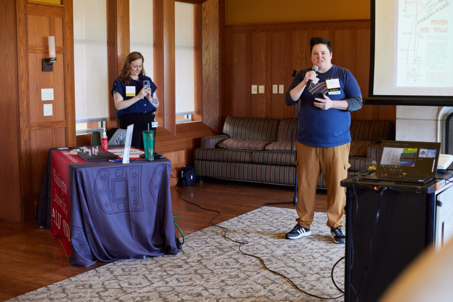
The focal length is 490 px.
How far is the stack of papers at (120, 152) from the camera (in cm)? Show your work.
Opposite edges: (109, 152), (143, 151)
Physical size ≈ 29.4 cm
Apparent size = √((143 - 109)² + (152 - 151)²) = 34 px
Distance = focal length × physical size / apparent size = 490 × 29.4 / 34 = 423.7 cm
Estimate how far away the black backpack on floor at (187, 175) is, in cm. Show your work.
Opposite edges: (186, 165), (186, 186)
Physical size ≈ 29.2 cm
Apparent size = 186 - 165 = 21 px
Distance = focal length × physical size / apparent size = 490 × 29.2 / 21 = 681.3 cm
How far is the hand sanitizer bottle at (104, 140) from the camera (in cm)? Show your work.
Opposite edges: (104, 128), (104, 150)
Physical size ≈ 19.8 cm
Apparent size = 150 - 128 = 22 px
Distance = focal length × physical size / apparent size = 490 × 19.8 / 22 = 441.0 cm
